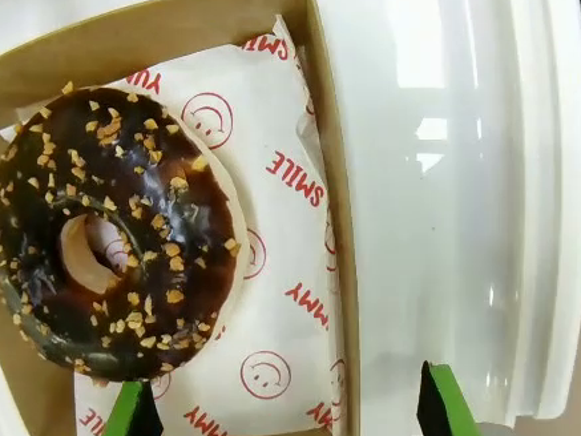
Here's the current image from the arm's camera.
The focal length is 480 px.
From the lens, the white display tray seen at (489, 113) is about 13cm away.
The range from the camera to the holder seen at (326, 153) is 13cm.
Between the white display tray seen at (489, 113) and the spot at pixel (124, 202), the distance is 11cm.
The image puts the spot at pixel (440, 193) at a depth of 14cm.
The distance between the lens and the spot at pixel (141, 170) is 12cm.
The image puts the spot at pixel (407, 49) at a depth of 13cm.
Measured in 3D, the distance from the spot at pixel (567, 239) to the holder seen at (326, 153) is 7cm.
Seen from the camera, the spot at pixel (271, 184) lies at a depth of 15cm.
